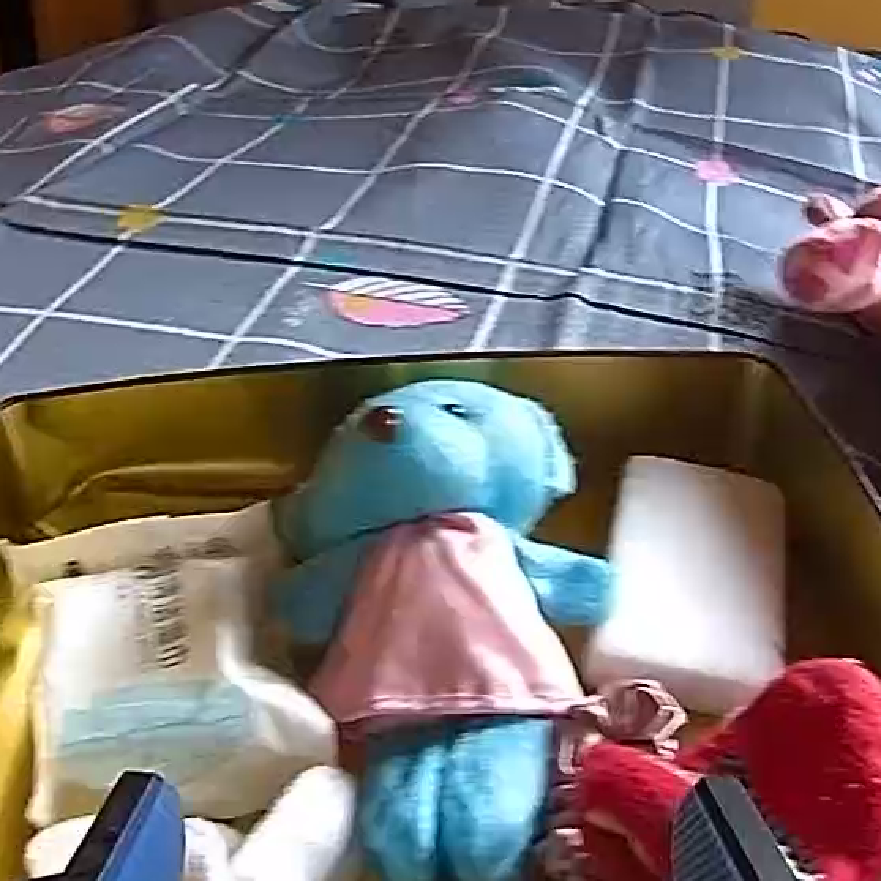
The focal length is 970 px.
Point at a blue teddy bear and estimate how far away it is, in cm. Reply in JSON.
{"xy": [419, 575], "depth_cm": 25.7}
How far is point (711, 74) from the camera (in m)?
0.70
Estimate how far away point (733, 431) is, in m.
0.34
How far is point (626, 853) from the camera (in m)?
0.20
